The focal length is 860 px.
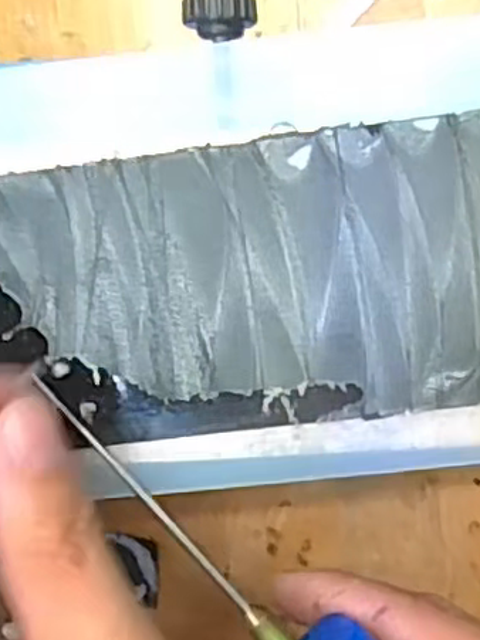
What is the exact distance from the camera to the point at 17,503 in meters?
0.18

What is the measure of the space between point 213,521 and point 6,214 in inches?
7.79

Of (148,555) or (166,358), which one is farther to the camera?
(148,555)

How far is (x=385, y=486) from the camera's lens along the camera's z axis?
35.7cm

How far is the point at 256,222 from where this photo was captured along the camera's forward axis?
0.670 ft

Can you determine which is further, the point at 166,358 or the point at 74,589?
the point at 166,358

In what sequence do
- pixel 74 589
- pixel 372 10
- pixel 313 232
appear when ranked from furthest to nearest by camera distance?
pixel 372 10 → pixel 313 232 → pixel 74 589

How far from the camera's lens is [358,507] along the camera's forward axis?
0.36 m

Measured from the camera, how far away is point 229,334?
210mm

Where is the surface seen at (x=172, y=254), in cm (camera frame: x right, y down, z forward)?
(-1.6, -1.6, 20.8)

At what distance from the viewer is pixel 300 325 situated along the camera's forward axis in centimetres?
20.7

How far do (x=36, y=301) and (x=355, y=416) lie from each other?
0.272ft

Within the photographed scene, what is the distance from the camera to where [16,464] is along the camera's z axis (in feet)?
0.61

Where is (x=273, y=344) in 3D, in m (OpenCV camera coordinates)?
(0.008, 0.006, 0.209)

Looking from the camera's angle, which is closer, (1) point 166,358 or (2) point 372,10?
(1) point 166,358

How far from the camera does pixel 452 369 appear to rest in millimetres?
204

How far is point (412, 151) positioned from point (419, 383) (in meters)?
0.06

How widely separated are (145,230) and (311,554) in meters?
0.20

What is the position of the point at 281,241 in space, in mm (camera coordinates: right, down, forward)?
(10, -19, 204)

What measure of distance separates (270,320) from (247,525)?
181mm

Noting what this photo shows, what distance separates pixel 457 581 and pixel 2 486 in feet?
0.77

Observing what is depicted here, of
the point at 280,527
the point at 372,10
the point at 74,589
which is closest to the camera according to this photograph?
the point at 74,589

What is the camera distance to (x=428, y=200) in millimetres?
197
